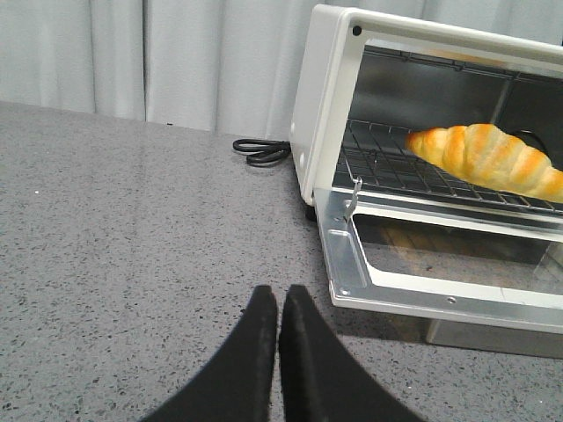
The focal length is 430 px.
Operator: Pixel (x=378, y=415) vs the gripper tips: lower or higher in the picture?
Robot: lower
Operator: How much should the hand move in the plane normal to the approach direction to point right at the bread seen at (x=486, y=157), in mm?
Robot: 184 millimetres right / 34 millimetres down
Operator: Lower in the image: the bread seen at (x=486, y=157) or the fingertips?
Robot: the fingertips
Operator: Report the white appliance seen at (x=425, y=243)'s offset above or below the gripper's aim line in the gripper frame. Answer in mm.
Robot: 130 millimetres down
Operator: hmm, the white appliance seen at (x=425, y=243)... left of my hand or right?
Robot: right
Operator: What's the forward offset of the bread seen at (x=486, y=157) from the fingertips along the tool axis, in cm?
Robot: approximately 27.2 centimetres
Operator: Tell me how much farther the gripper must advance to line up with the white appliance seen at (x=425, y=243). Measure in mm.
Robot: approximately 294 millimetres
